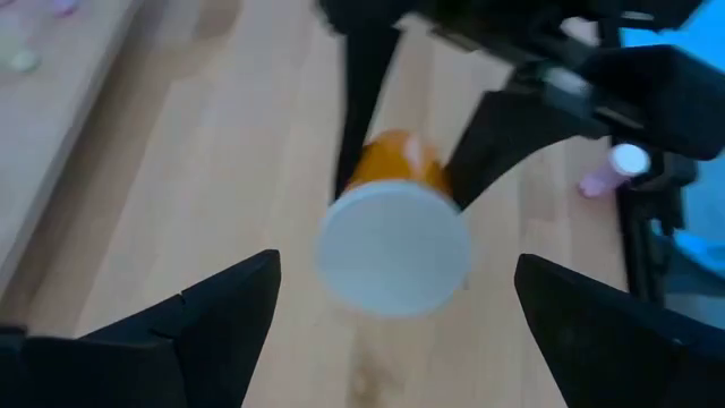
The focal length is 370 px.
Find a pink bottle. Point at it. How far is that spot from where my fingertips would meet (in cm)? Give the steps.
Where the fingertips would meet: pixel (399, 271), depth ~ 11.0 cm
Pink bottle: pixel (625, 164), depth ~ 29.7 cm
Ahead = object depth - fingertip depth = 29.7 - 11.0 = 18.7 cm
Right of the fingertips ~ 20.3 cm
Down from the fingertips ~ -5.4 cm
Straight-line distance = sqrt(ahead**2 + right**2 + down**2) = sqrt(18.7**2 + 20.3**2 + (-5.4)**2) = 28.1 cm
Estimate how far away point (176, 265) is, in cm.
33.0
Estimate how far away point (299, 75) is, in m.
0.404
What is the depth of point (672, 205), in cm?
30.9
